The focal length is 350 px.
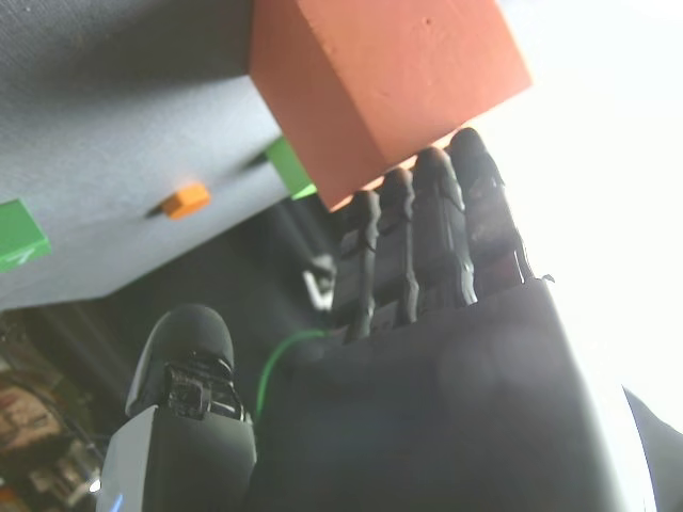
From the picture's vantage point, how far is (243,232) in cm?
81.0

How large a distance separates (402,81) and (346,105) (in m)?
0.028

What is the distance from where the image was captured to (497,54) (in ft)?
0.574

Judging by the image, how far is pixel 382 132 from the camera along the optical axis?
15.0cm

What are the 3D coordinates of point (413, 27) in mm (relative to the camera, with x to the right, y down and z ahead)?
(22, -112, 159)

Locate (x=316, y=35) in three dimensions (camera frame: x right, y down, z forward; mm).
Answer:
(-20, -97, 144)

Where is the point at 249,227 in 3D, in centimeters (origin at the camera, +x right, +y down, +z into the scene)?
(-27.0, -10.4, 81.6)

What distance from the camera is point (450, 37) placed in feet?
0.544

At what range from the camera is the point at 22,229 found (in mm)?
203

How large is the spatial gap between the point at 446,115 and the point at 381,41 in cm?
4.3

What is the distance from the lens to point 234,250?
2.620 feet

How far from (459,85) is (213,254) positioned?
0.729 meters

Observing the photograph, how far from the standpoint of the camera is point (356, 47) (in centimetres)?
14.9

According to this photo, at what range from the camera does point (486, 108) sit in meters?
0.169

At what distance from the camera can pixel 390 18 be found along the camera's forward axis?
0.155 m
